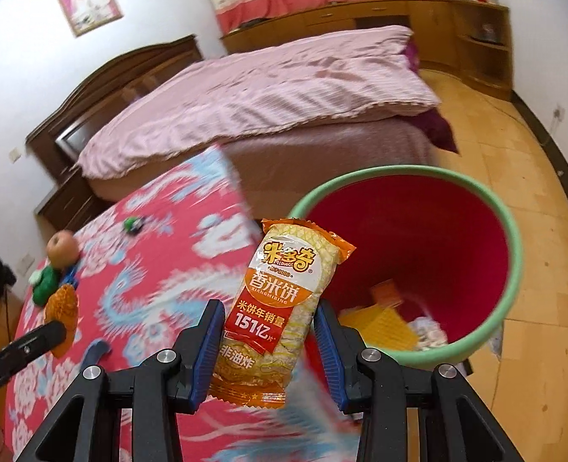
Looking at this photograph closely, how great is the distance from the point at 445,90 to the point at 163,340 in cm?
229.0

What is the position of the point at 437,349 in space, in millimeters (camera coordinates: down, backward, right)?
(84, -150, 112)

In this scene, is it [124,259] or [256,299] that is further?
[124,259]

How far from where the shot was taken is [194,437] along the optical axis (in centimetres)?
13.6

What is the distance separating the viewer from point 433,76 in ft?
5.884

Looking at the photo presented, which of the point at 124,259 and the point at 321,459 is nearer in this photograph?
the point at 321,459

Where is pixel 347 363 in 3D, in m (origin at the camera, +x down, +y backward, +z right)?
(0.042, -0.075, 0.021)

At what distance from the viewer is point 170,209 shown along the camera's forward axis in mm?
357

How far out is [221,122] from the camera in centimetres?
76.1

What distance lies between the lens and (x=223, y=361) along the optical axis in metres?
0.099

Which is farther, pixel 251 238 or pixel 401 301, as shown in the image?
pixel 401 301

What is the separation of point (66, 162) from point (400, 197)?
7.239 ft

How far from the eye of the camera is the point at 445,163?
102.6cm

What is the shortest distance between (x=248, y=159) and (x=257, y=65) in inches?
40.06

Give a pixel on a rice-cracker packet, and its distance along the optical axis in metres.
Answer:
(285, 288), 0.113 metres

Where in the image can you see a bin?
(509, 241)

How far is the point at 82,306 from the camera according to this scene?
274 millimetres

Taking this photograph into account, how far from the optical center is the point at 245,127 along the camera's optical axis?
0.703m

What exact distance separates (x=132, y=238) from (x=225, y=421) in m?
0.296
